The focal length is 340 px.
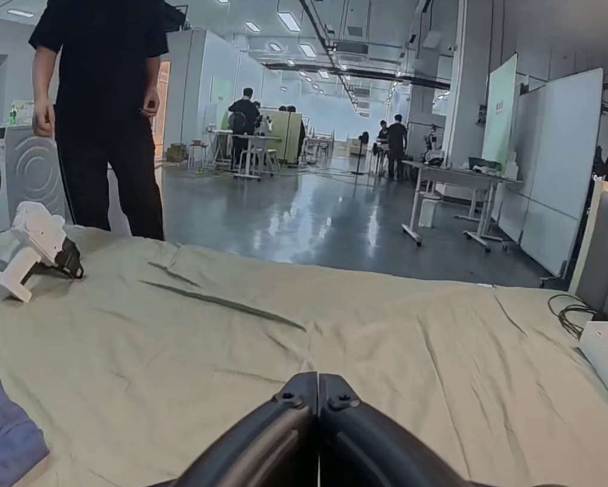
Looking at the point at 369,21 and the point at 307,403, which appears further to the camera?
the point at 369,21

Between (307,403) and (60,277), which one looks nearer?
(307,403)

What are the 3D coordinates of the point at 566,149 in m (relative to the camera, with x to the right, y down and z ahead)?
(2.289, -0.807, 2.298)

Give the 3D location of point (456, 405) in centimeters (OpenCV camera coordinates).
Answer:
(23.4, 25.3, 45.3)

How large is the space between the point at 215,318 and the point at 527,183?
145.59 inches

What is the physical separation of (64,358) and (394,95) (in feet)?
23.499

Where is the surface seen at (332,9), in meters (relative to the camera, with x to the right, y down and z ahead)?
(0.613, -5.235, 6.420)

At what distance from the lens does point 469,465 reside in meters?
0.342

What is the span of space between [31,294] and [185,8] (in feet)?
26.425

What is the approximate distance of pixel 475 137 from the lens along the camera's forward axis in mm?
5198

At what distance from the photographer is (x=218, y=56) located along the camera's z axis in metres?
6.637

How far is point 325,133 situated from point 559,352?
676.7 centimetres

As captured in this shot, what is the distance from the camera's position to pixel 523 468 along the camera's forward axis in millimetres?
323

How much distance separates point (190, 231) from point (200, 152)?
165.69 inches

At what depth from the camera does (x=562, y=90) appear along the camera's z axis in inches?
91.75

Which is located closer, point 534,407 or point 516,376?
point 534,407

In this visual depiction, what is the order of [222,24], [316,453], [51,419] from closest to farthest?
[316,453] → [51,419] → [222,24]

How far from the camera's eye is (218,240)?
268.3 cm

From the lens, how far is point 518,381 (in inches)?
19.75

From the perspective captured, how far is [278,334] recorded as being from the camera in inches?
24.23

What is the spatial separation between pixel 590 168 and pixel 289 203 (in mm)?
3265

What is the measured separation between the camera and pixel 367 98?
6.626m

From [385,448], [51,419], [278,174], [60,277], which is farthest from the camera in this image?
[278,174]
